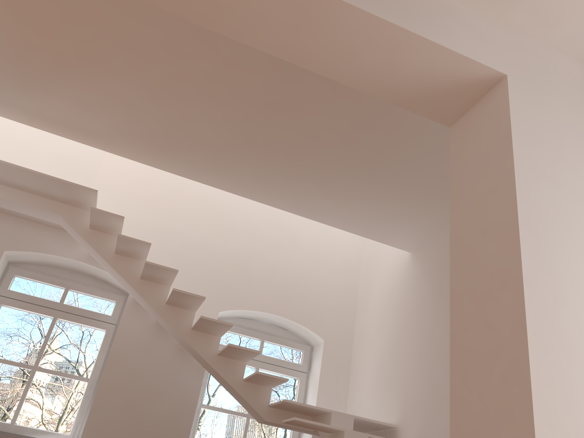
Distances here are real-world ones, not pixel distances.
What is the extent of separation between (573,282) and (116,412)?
169 inches

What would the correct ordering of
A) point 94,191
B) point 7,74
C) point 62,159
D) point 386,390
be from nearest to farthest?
point 7,74, point 94,191, point 386,390, point 62,159

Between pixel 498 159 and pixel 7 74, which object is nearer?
pixel 498 159

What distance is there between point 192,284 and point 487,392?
409 centimetres

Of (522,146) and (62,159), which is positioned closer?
(522,146)

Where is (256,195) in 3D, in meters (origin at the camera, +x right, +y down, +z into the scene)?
(-0.35, -0.23, 4.95)

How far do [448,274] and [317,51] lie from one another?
2.70 m

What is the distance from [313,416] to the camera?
4854mm

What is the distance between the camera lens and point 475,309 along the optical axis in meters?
2.36

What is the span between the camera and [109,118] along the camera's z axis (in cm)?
425

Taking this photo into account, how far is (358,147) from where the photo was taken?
4.07 metres

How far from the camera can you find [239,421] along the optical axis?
23.9 feet

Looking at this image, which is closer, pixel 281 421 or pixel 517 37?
pixel 517 37

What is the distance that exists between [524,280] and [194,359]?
13.2 feet

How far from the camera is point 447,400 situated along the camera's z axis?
13.5 ft

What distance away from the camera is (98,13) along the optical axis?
3.30 meters

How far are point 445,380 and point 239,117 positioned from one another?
9.01 feet

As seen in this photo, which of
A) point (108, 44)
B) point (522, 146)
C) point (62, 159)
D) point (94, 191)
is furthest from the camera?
point (62, 159)

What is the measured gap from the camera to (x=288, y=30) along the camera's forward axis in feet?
8.83

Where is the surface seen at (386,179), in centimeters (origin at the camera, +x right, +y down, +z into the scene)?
(82, -34, 438)

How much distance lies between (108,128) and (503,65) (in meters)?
3.19

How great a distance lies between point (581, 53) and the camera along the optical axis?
300cm

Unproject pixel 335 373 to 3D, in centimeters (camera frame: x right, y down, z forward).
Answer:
(51, 179, 588)
